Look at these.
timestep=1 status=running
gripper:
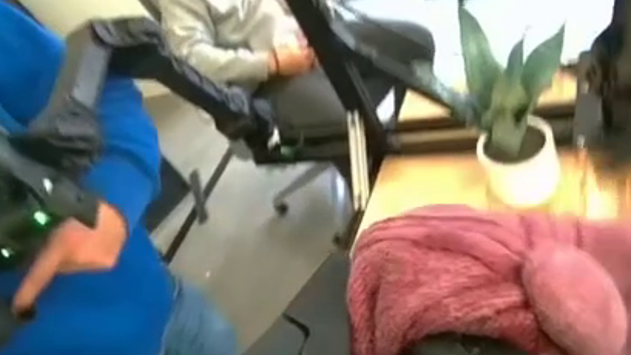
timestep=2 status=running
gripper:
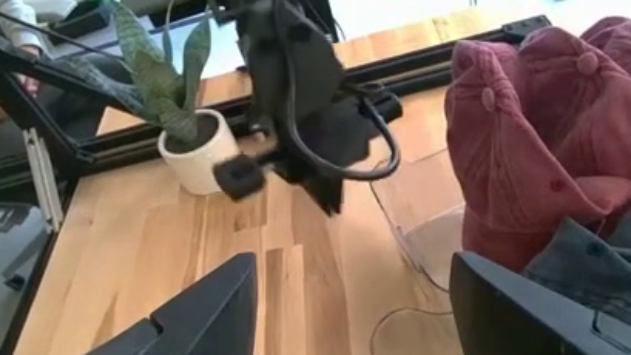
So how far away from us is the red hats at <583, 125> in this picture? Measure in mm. roughly 370 mm
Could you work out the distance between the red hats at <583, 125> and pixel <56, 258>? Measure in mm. roughly 671 mm
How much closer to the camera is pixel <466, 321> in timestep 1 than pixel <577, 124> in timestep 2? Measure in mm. 303 mm
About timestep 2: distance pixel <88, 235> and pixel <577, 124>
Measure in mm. roughly 636 mm
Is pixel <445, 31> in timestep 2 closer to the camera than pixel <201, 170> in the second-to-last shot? yes
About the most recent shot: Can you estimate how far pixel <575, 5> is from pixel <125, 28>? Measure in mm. roughly 2375 mm
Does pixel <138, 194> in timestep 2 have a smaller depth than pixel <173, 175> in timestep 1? yes
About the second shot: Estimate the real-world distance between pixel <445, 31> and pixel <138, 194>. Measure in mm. roughly 553 mm
